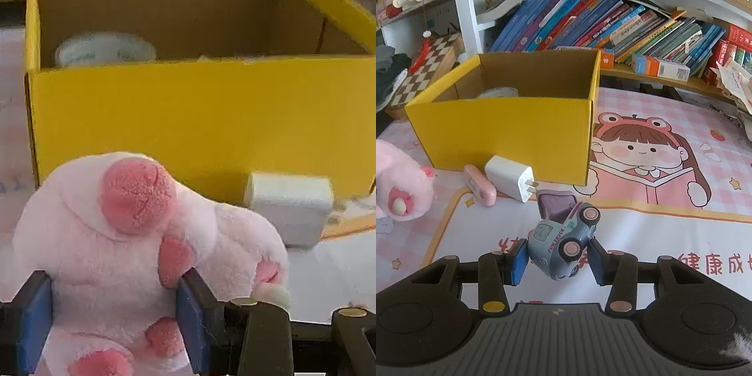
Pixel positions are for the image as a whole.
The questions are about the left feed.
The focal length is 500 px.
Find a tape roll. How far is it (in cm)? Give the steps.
Location: (107, 50)
Edge pixels: (55, 51), (154, 46)
Size in pixels = √((154 - 55)² + (51 - 46)²) = 99 px
Physical size ≈ 8.3 cm
Distance = focal length · physical size / size in pixels = 500 · 8.3 / 99 = 41.9 cm
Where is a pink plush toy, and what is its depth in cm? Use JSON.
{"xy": [131, 254], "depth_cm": 12.8}
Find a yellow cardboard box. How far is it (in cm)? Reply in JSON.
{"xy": [211, 113], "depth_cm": 26.4}
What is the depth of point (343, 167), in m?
0.31
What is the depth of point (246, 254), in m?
0.14
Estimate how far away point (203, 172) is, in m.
0.29
